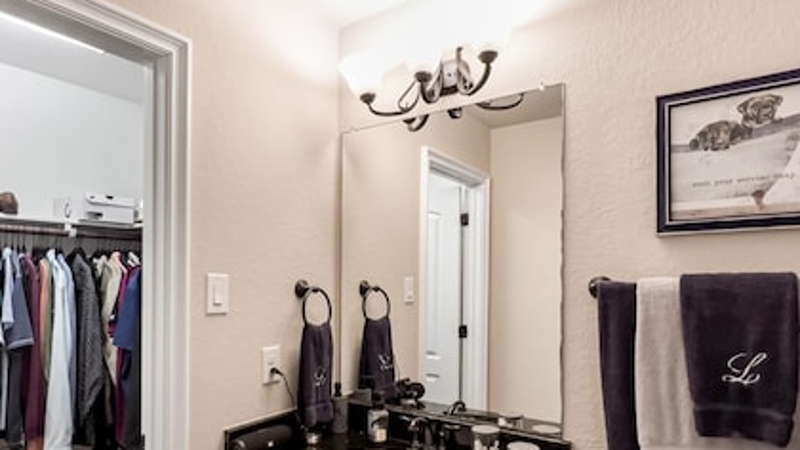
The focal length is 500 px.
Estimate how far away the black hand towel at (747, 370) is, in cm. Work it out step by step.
Edge pixels: (741, 273), (741, 440)
Real span ≈ 35.9 cm
Span in pixels = 440 − 273 = 167 px
Distance from the camera = focal length × real span / span in pixels = 500 × 35.9 / 167 = 107.5 cm
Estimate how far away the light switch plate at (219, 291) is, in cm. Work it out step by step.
Edge pixels: (218, 272), (217, 315)
Real span ≈ 13.0 cm
Span in pixels = √((218 − 217)² + (315 − 272)²) = 43 px
Distance from the camera = focal length × real span / span in pixels = 500 × 13.0 / 43 = 151.2 cm
